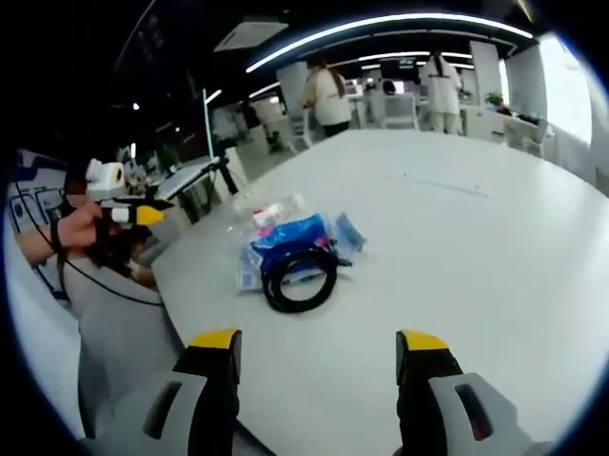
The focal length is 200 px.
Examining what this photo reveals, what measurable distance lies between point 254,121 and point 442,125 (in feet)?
12.775

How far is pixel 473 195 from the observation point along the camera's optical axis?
1.116 ft

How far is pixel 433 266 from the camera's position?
247 mm

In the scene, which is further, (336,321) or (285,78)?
(285,78)

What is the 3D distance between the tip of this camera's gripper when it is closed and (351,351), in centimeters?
10.2

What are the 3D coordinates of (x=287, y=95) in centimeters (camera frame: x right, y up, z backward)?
(-61.6, 338.0, -392.0)

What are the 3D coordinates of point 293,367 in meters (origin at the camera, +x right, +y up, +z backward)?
(-0.023, -0.148, -0.192)

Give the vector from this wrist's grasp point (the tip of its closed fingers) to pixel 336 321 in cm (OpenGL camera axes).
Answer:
(1.6, -4.8, -10.0)

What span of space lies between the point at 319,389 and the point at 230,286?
0.224 m

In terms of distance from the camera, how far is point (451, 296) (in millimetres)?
203

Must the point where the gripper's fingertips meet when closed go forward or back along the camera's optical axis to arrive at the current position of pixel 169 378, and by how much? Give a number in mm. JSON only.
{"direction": "back", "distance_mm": 79}

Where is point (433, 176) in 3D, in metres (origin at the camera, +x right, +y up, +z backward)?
(0.309, 0.157, -0.438)

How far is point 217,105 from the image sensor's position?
12.227 ft

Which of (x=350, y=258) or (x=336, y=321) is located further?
(x=350, y=258)

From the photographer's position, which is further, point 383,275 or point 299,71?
point 299,71

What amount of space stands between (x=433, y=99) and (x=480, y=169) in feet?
7.320

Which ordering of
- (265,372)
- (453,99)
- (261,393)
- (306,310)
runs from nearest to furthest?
(261,393) < (265,372) < (306,310) < (453,99)

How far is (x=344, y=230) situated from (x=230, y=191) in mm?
607

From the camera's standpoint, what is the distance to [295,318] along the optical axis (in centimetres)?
24.4

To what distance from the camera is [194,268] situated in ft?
1.264

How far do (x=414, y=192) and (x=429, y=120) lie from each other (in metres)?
2.711

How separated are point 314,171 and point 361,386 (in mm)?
593

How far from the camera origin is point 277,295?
0.263 m

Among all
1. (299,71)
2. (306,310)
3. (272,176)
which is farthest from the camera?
(299,71)

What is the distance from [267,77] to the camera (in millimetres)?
3709

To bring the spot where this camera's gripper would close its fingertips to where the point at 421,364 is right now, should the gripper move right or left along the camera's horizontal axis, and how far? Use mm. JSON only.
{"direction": "right", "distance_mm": 35}

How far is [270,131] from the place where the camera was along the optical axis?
381.2 centimetres
